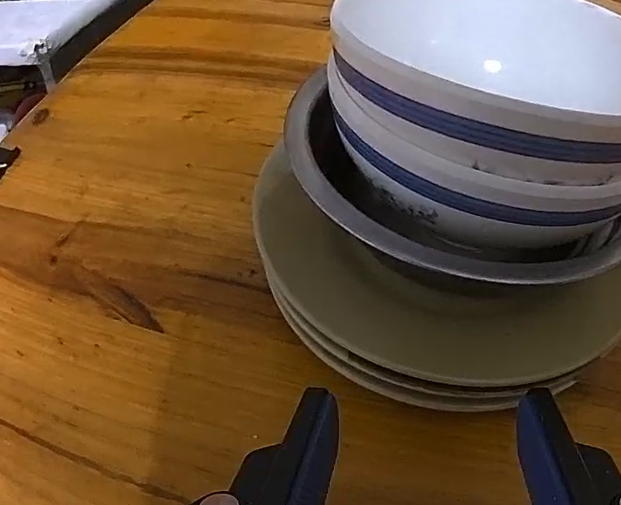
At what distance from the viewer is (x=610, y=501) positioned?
0.234 feet

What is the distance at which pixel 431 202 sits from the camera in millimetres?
133

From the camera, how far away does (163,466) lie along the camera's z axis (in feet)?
0.55

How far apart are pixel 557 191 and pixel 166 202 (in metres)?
0.18

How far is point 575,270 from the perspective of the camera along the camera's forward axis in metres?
0.13

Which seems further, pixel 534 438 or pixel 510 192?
pixel 510 192

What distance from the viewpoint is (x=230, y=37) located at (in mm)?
342

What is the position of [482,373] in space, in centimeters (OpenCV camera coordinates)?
(4.8, 3.5, 14.4)

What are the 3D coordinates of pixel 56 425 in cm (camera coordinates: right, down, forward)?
(-9.8, 6.2, 17.7)

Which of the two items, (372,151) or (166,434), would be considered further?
(166,434)

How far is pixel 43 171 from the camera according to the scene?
0.874 feet

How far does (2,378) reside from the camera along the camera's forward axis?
7.48 inches

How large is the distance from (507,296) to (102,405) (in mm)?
148

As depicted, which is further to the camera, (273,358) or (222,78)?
(222,78)

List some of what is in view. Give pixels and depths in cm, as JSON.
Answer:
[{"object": "grey dish", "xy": [469, 259], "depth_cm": 13.2}]

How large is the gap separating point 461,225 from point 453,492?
0.285 feet

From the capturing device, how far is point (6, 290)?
0.22m

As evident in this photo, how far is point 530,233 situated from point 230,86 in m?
0.22
